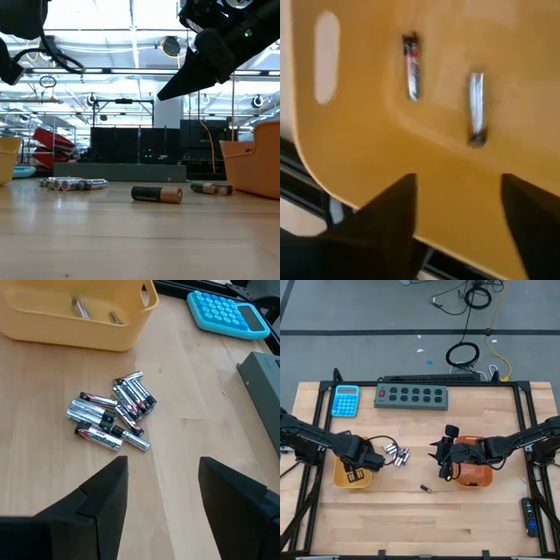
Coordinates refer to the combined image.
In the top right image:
Input: How far in front of the tool tip does the yellow tray at (558, 71) sit along the gripper's pointing direction, ignoring sideways offset?
Output: To be level with the yellow tray at (558, 71), the gripper must still advance 59 millimetres.
Input: How big is the sideways gap from the hand to the yellow tray at (558, 71), and which way?
Output: To line the gripper up with the yellow tray at (558, 71), it needs to move 63 millimetres to the right.
